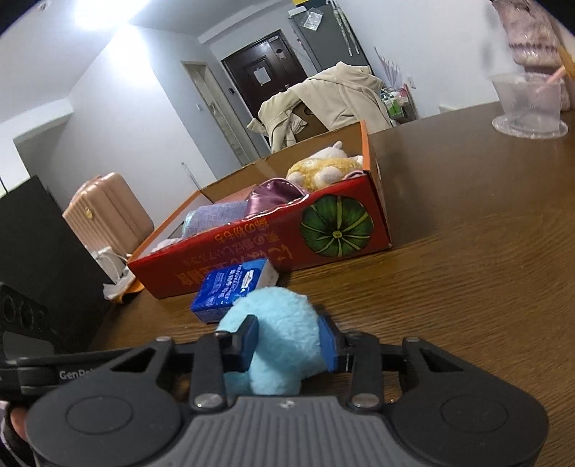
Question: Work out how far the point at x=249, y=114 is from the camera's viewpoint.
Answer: 421.6 cm

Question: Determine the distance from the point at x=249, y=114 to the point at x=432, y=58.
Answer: 397.3 cm

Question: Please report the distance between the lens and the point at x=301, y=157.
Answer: 40.5 cm

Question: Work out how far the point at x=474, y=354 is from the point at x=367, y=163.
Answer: 15.2 cm

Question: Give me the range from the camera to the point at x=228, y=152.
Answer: 319.1 cm

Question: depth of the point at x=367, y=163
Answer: 18.9 cm

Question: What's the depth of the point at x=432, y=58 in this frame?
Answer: 85.5 cm

